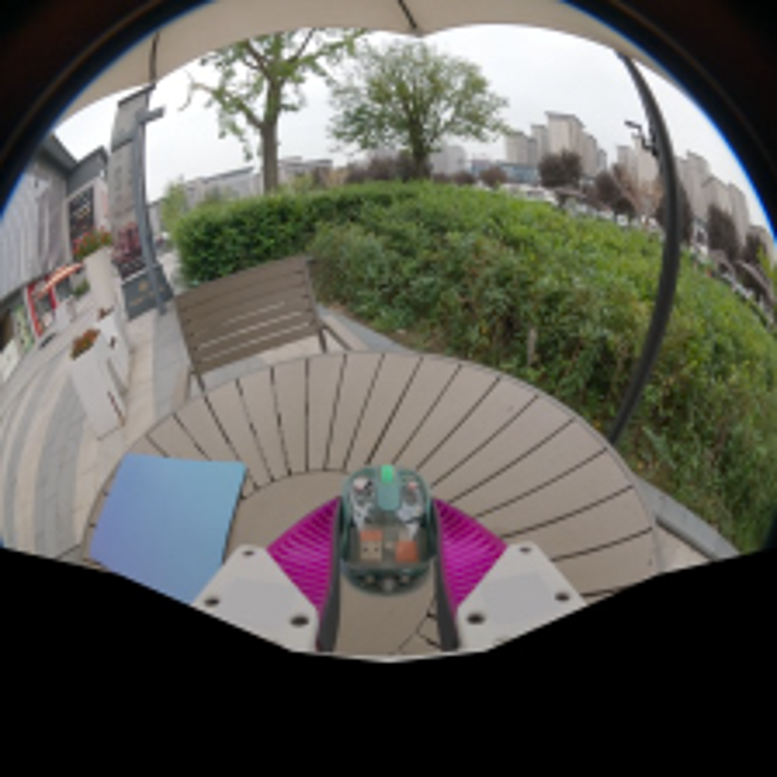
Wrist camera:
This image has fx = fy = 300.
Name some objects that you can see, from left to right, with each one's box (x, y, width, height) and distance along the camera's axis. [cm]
green tree: [160, 177, 31, 59]; 329.4 cm
brown slatted chair: [173, 257, 174, 149]; 93.5 cm
green tree: [198, 187, 34, 21]; 365.6 cm

